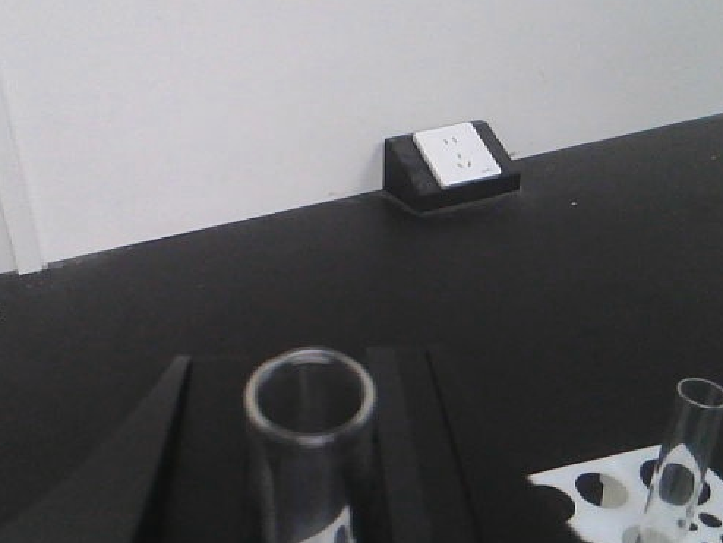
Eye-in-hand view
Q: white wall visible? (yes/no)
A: yes
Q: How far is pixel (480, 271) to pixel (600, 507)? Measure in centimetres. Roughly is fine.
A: ~38 cm
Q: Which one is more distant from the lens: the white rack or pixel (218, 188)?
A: Pixel (218, 188) is further away.
